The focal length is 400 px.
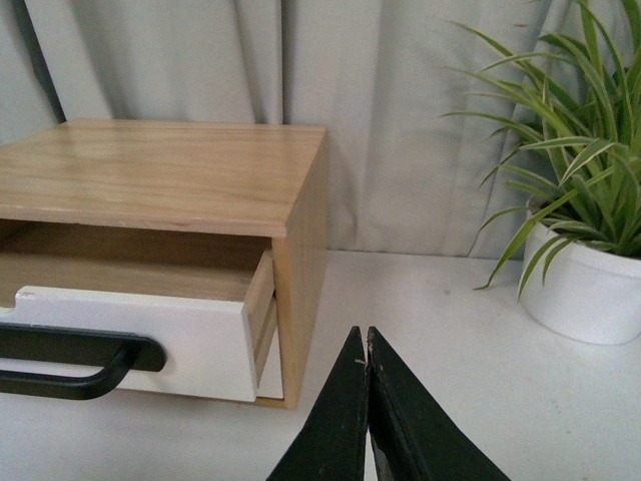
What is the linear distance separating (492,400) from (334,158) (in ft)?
1.124

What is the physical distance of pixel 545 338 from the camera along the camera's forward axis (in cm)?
47.6

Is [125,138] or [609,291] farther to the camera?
[125,138]

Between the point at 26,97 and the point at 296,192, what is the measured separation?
1.459 ft

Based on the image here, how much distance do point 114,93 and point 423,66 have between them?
1.315ft

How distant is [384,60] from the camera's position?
470mm

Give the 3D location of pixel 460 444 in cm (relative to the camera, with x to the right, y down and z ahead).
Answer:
(2.2, 3.2, 6.3)

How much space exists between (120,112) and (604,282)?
625 mm

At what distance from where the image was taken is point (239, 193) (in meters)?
0.324

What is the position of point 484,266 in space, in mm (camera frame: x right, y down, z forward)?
(244, 31, 595)

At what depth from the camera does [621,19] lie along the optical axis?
43.3cm

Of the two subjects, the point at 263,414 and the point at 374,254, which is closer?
the point at 263,414

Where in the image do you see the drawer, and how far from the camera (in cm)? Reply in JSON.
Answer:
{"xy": [205, 340], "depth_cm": 23.3}

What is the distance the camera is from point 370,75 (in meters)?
0.472

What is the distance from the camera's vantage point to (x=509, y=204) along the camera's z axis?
535mm

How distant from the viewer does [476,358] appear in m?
0.452

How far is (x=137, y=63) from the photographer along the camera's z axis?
0.503m

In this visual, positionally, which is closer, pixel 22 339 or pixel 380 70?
pixel 22 339
